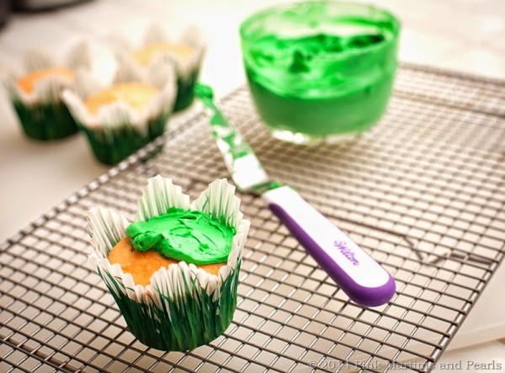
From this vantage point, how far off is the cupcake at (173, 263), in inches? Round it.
19in

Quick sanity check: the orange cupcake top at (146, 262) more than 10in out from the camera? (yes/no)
yes

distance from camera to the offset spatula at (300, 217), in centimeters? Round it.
51cm

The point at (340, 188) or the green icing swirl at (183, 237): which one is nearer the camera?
the green icing swirl at (183, 237)

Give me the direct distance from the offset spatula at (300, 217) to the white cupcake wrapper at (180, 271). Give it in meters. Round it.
0.09m

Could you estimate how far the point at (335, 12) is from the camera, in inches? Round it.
26in

